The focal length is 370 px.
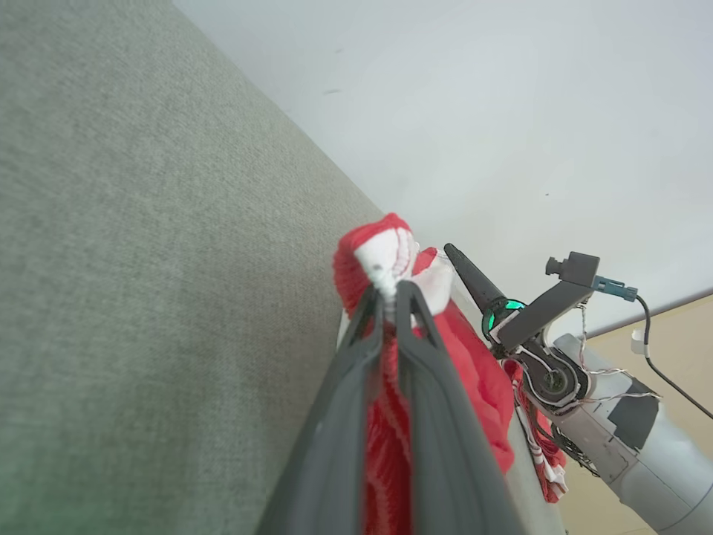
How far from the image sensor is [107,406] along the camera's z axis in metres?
0.09

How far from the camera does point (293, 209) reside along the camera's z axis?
0.20 meters

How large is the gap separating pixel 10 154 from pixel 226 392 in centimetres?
8.4

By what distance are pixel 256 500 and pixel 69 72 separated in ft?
0.47

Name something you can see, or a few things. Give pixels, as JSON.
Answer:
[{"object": "pale wall", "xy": [540, 112]}]

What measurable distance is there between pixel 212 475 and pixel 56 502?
38mm

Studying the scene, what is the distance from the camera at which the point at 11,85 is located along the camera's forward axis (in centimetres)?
9.3

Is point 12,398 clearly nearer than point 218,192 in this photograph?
Yes

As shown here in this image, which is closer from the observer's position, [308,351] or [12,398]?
[12,398]

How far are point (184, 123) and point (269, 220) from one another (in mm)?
53

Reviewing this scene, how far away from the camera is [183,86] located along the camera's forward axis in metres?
0.16

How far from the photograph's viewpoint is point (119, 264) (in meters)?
0.10

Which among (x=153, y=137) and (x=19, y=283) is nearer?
(x=19, y=283)

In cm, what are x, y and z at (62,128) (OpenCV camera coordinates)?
(-8.2, -3.9, 10.2)

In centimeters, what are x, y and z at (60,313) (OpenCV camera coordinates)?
(-6.8, 1.1, 8.5)

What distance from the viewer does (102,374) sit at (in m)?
0.09

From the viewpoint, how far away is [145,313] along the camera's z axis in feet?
0.34

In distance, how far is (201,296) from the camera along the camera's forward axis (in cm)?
12.3
